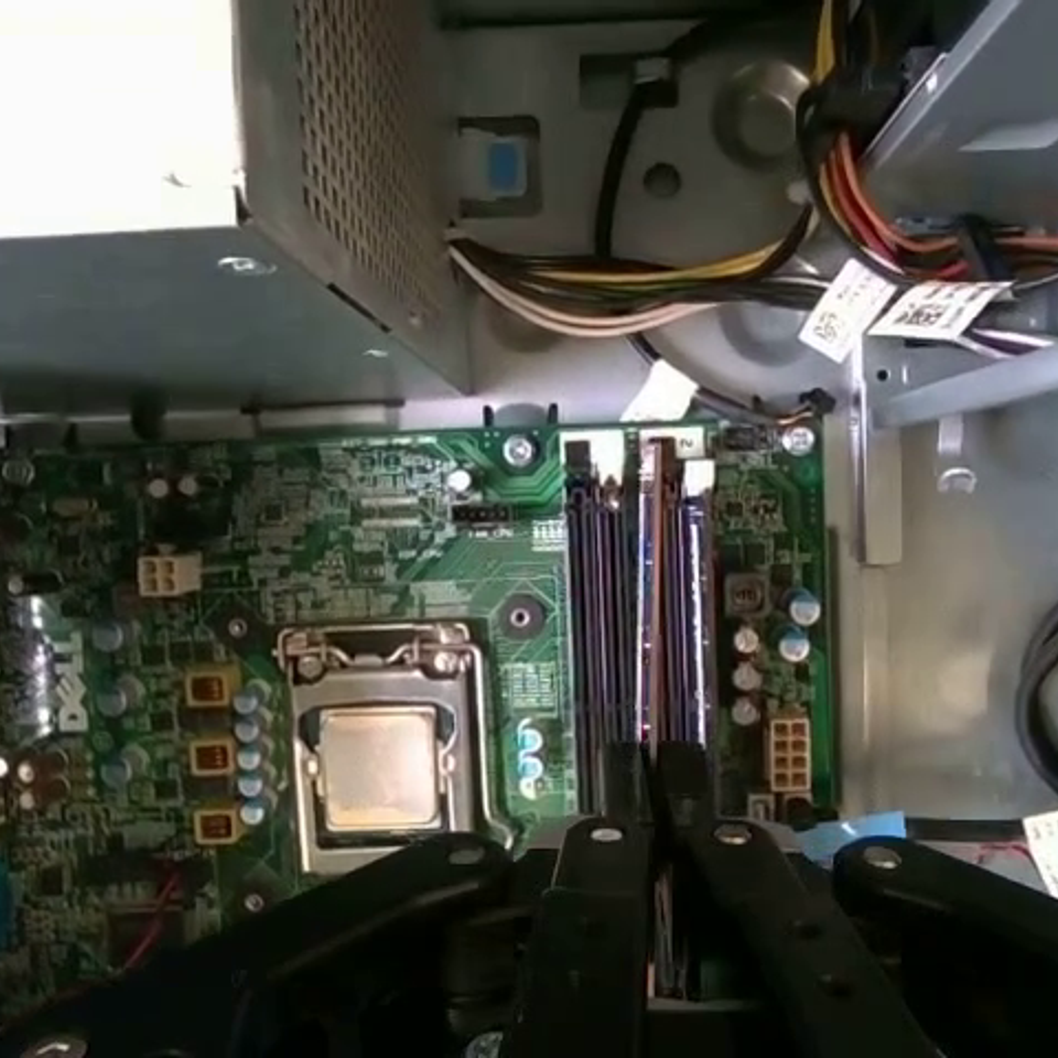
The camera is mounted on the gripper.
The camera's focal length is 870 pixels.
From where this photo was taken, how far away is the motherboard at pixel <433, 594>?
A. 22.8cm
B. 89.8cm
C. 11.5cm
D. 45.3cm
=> A. 22.8cm
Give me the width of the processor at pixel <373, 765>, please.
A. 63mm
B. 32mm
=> B. 32mm
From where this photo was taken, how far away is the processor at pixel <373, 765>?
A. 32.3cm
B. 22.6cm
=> B. 22.6cm
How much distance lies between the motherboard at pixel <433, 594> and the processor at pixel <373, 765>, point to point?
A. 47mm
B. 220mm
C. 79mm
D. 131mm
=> A. 47mm
